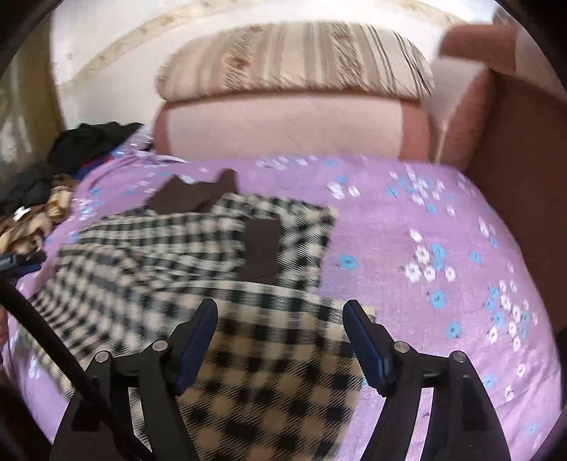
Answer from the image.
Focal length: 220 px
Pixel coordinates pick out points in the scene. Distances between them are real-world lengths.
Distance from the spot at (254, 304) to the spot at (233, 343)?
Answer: about 3.8 centimetres
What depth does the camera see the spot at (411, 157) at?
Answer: about 45.2 centimetres
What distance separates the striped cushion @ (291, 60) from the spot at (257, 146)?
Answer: about 23.3 centimetres
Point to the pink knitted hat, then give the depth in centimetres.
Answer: pink knitted hat not visible
